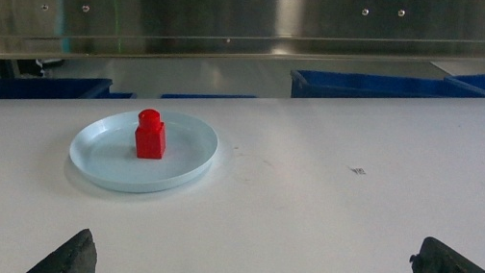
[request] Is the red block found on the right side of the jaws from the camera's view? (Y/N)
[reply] N.
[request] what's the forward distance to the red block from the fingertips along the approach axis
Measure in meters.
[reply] About 0.33 meters.
